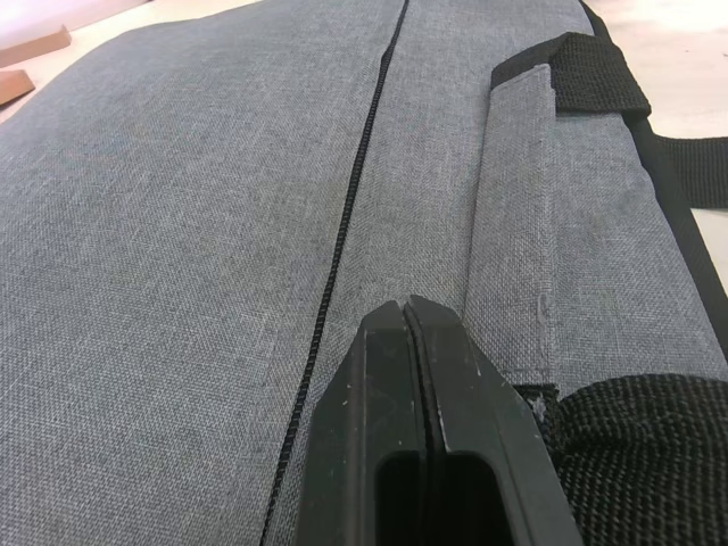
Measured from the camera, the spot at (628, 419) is 0.072m away.
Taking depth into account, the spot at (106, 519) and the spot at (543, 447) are 0.071m apart.
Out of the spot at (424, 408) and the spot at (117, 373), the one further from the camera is the spot at (117, 373).
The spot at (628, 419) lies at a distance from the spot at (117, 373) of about 0.095m.
